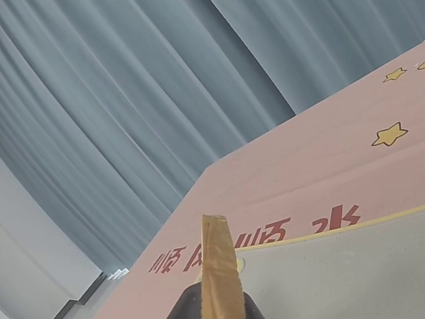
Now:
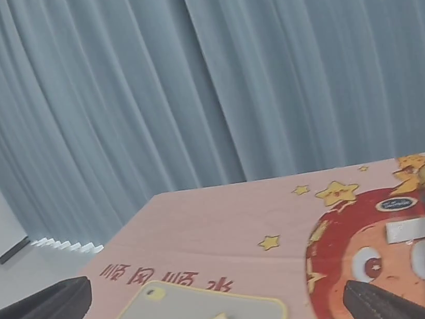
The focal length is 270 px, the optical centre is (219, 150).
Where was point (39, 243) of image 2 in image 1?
[115, 276]
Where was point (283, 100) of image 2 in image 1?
[322, 28]
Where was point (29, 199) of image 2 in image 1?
[94, 235]
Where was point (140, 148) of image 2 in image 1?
[185, 142]
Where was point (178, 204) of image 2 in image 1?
[237, 162]
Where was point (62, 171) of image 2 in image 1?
[115, 195]
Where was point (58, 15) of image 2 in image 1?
[64, 36]
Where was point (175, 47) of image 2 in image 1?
[187, 14]
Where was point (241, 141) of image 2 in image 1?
[291, 91]
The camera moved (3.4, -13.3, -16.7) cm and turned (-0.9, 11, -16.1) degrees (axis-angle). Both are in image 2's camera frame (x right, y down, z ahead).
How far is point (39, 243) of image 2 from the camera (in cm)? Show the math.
Match in image 1: (115, 276)
Lens distortion: too large to triangulate
Depth ≈ 273.0 cm
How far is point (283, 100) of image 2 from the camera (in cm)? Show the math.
Match in image 1: (322, 28)
Lens distortion: too large to triangulate
Depth ≈ 105.8 cm
